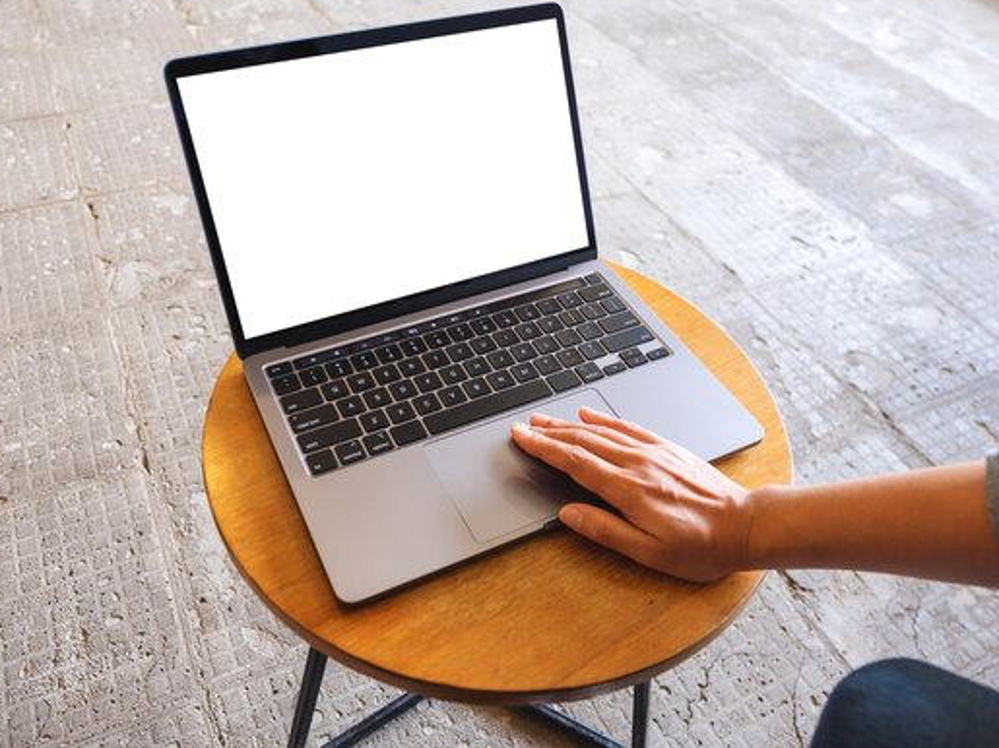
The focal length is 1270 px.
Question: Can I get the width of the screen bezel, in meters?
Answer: 0.279 meters

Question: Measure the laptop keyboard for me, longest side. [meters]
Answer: 0.264 meters

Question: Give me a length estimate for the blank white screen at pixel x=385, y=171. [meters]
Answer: 0.268 meters

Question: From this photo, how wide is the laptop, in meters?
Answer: 0.272 meters

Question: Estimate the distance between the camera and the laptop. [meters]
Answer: 0.963 meters

